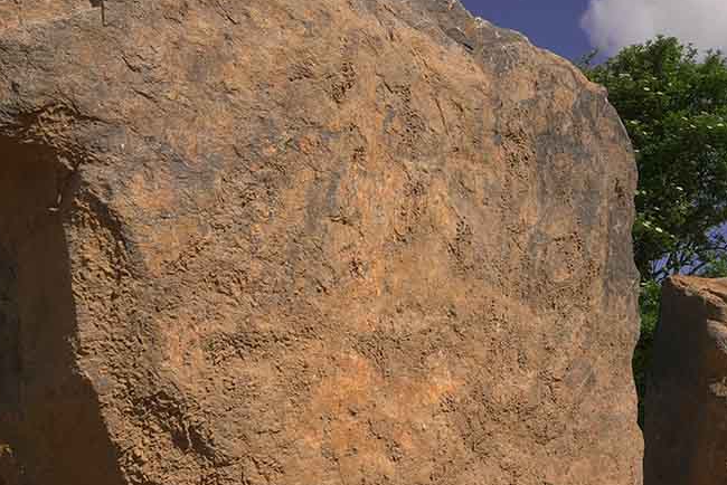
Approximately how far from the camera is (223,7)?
122 inches

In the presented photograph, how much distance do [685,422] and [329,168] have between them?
2319mm

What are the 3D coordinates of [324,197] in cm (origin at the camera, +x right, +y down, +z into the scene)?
(-11, -13, 318)

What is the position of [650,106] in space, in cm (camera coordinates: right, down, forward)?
(377, -180, 1449)

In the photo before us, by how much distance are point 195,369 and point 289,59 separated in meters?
0.96

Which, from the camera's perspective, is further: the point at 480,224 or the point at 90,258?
the point at 480,224

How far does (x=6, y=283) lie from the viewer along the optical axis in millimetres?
3137

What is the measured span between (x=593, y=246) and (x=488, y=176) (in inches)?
24.1

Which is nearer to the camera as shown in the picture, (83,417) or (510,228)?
(83,417)

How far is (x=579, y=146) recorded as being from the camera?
162 inches

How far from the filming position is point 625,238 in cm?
433

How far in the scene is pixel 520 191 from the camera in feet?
12.6

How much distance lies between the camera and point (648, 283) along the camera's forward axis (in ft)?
36.5

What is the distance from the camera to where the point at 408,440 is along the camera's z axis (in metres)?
3.35

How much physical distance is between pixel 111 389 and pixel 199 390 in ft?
0.77

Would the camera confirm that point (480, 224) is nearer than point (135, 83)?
No

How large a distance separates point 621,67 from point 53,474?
13045 millimetres

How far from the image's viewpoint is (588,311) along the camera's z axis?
4.05 metres

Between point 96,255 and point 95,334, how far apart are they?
0.21 metres

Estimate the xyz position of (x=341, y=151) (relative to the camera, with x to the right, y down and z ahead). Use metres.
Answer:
(-0.07, -0.28, 3.26)

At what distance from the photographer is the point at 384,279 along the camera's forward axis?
332 cm
